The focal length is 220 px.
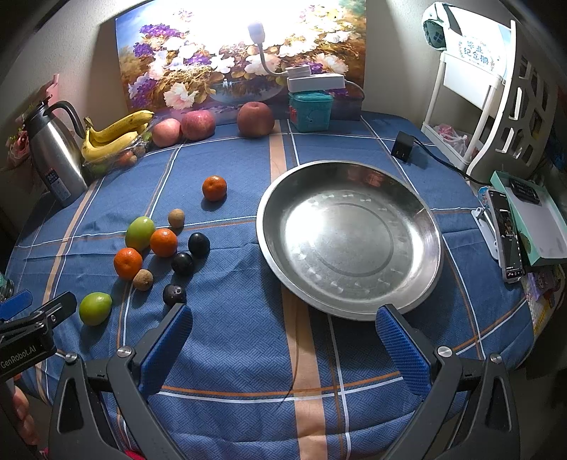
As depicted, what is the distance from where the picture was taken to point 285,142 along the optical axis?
1.277ft

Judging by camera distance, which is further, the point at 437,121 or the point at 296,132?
the point at 437,121

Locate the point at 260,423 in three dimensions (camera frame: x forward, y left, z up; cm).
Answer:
(14.8, 2.0, -16.6)

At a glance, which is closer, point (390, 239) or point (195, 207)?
point (390, 239)

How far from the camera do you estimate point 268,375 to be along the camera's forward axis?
0.580 feet

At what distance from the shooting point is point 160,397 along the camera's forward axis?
0.15 m

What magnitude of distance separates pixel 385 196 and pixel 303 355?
0.25m

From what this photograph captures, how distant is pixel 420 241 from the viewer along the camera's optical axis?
0.25 metres

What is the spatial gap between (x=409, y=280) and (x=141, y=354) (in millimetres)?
261

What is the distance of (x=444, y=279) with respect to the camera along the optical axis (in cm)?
22.7

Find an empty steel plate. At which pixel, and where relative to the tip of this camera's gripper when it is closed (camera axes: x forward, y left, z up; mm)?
(349, 237), offset (139, -84, 44)

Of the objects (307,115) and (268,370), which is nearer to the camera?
(268,370)

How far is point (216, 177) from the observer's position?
0.958 ft

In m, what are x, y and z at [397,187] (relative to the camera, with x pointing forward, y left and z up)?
(0.284, -0.171, 0.083)

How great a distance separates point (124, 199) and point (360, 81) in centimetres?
57.5

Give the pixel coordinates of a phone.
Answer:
[507, 234]

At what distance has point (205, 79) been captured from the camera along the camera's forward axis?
14.46 inches

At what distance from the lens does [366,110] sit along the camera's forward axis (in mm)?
517

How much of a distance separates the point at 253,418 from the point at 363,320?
137mm
